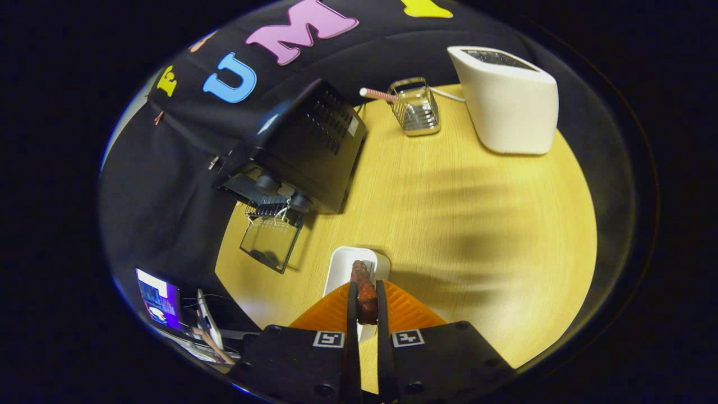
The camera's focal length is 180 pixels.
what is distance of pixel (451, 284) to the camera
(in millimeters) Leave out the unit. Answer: 179
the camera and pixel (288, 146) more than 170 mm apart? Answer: Yes.
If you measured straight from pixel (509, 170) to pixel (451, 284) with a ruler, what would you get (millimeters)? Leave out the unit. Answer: 189
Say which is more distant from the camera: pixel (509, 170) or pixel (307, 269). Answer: pixel (307, 269)
